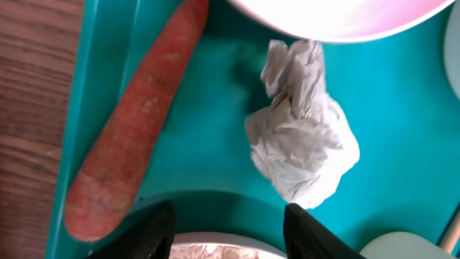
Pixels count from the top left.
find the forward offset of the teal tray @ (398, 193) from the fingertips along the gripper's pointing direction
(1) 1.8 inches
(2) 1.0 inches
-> 1
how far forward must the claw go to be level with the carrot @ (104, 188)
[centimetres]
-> 1.0 centimetres
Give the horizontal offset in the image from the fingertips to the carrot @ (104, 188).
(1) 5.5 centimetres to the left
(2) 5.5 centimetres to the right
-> 1
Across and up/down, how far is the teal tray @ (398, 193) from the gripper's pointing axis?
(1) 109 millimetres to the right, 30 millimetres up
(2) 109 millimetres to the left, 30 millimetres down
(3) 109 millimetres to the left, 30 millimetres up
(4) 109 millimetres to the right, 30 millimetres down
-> 4
